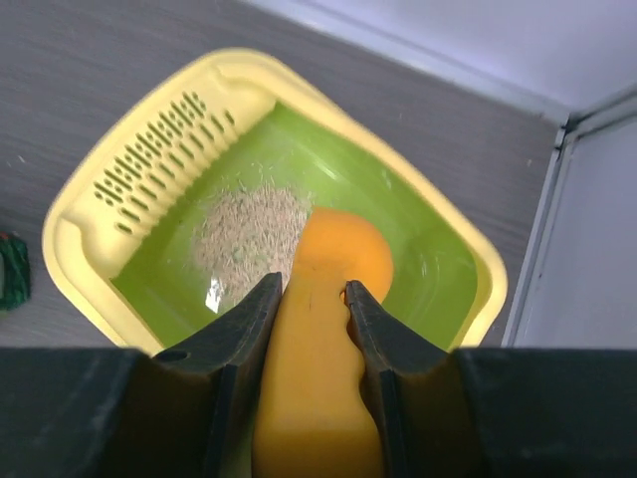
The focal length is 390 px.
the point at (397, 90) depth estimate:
18 inches.
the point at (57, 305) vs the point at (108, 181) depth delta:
3 inches.
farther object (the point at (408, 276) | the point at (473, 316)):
The point at (408, 276).
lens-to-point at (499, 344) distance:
18 inches.
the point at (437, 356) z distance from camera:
3 inches.
